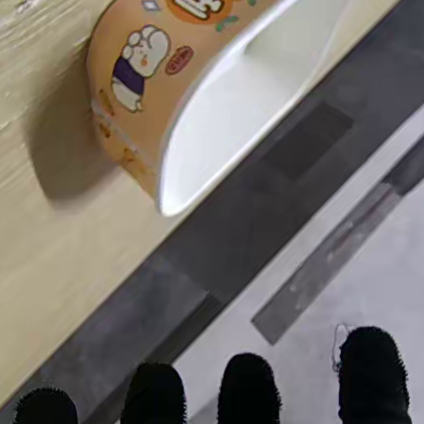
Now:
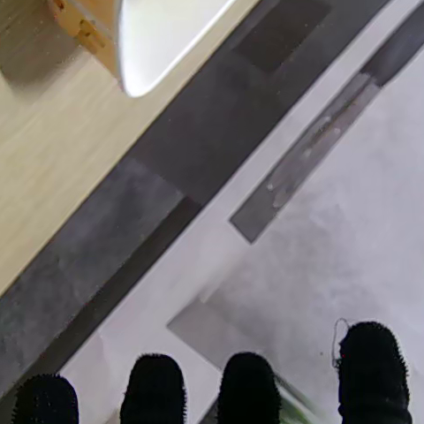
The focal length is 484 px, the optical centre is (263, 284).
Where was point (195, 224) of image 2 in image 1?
[217, 323]
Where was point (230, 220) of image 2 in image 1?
[253, 320]
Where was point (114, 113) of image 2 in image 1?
[146, 218]
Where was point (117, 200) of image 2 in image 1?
[141, 296]
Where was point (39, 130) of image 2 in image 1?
[76, 239]
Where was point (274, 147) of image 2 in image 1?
[297, 250]
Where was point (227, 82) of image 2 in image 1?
[254, 187]
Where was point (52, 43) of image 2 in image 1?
[97, 167]
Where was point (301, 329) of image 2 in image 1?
out of view
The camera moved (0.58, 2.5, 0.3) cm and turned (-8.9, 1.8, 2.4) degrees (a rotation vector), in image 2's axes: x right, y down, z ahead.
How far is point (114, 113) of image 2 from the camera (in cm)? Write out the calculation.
In image 1: (146, 218)
Lens distortion: small
Corrected for the turn = (146, 218) rotated by (8.9, -1.8, -2.4) degrees = (121, 144)
Parallax in y = 144 − 113 = 31 px
Pixels from centre = 144 − 284 = -140 px
Depth = (focal length × move down − pixels from centre × move ahead) / parallax = (484 × 2.5 − (-140) × 0.3) / 31 = (1210 − (-42)) / 31 = 1252 / 31 = 40.4 cm
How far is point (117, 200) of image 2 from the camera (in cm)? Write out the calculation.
In image 1: (141, 296)
Lens distortion: small
Corrected for the turn = (141, 296) rotated by (8.9, -1.8, -2.4) degrees = (123, 226)
Parallax in y = 226 − 200 = 26 px
Pixels from centre = 226 − 284 = -58 px
Depth = (focal length × move down − pixels from centre × move ahead) / parallax = (484 × 2.5 − (-58) × 0.3) / 26 = (1210 − (-17.4)) / 26 = 1227.4 / 26 = 47.2 cm
